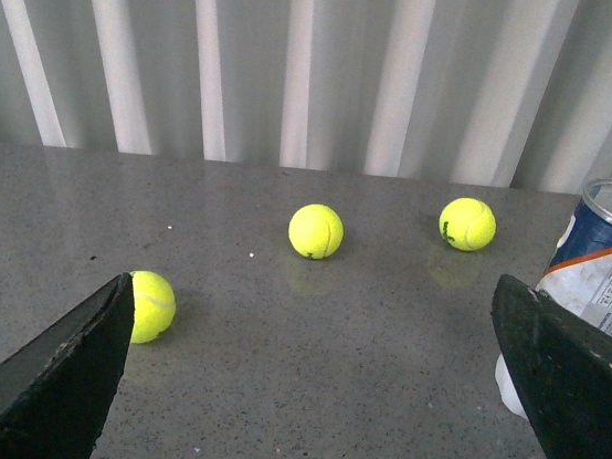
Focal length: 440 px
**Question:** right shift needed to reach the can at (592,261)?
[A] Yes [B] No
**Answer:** [A] Yes

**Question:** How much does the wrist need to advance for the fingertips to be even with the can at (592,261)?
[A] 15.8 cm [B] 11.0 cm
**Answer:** [A] 15.8 cm

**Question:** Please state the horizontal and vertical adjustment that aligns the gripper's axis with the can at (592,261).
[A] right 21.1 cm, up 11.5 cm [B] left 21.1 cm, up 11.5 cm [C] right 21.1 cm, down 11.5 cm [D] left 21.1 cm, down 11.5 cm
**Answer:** [C] right 21.1 cm, down 11.5 cm

